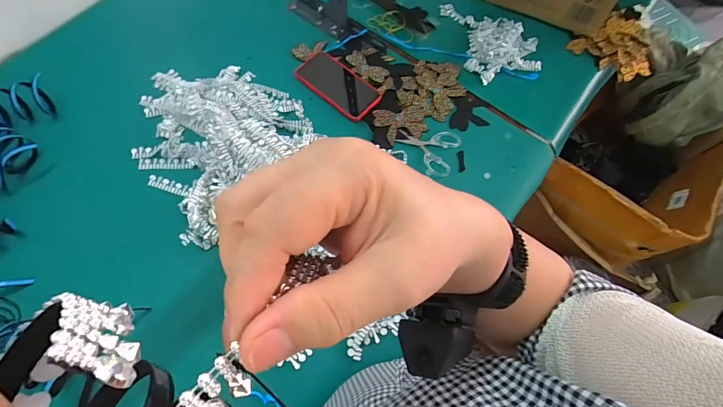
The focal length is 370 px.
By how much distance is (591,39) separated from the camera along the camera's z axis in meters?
0.777

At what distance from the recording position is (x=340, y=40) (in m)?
0.747

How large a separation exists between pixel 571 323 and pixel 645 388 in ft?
0.179

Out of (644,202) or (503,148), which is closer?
(503,148)

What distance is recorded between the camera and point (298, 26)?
802mm

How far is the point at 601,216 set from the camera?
1.025m

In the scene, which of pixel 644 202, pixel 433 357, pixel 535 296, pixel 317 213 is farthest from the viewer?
pixel 644 202

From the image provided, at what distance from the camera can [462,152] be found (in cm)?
66.7

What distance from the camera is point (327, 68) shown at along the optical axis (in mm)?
867

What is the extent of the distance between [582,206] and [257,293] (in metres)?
1.136

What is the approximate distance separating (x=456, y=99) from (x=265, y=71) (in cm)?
38.0

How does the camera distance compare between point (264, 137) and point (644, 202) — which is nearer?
point (264, 137)

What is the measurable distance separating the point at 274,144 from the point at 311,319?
541 millimetres

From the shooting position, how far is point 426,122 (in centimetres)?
69.4

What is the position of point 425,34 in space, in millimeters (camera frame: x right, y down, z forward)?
(135, -355, 782)

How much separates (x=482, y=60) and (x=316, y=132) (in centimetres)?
36.8

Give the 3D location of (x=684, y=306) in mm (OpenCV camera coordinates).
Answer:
(889, 283, 1023)

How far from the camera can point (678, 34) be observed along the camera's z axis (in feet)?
4.033

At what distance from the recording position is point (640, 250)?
1.029m

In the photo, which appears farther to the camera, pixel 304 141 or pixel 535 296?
pixel 304 141

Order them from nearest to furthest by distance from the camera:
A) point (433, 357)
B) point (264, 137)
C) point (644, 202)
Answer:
point (433, 357) < point (264, 137) < point (644, 202)

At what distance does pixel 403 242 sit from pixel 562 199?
111.5cm

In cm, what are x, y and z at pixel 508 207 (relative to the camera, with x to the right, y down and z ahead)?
(26.1, 0.8, 65.8)
